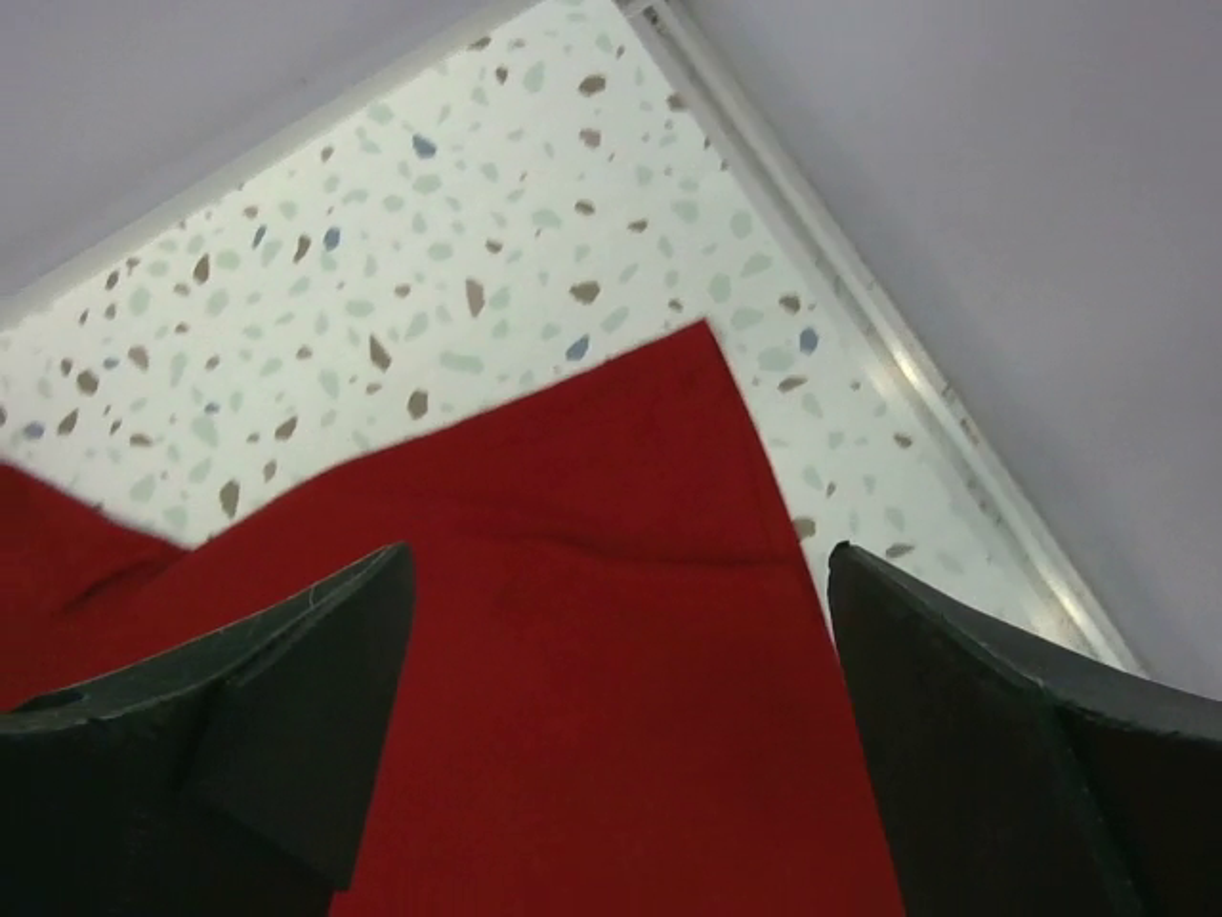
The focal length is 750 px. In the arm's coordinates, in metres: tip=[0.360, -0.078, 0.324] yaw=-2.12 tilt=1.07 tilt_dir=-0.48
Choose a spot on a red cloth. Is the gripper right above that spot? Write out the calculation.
Red cloth: at (621, 736)
Going straight down, the gripper lands at: (683, 595)
Gap right in the picture ≈ -0.037 m
Gap up in the picture ≈ -0.083 m
Picture right, in the arm's axes = (cos(yaw), sin(yaw)) = (cos(-2.12), sin(-2.12)) = (-0.522, -0.853)
Picture up, in the arm's axes = (-sin(yaw), cos(yaw)) = (0.853, -0.522)
Move = gap right · picture right + gap up · picture up = -0.037 · (-0.522, -0.853) + (-0.083) · (0.853, -0.522) = (-0.051, 0.075) m
Goal = tip + move = (0.360, -0.078) + (-0.051, 0.075) = (0.309, -0.003) m
Distance to move = √((-0.051)² + 0.075²) = 0.091 m
Lined up (within 0.02 m)? 0.091 ≥ 0.02, so no
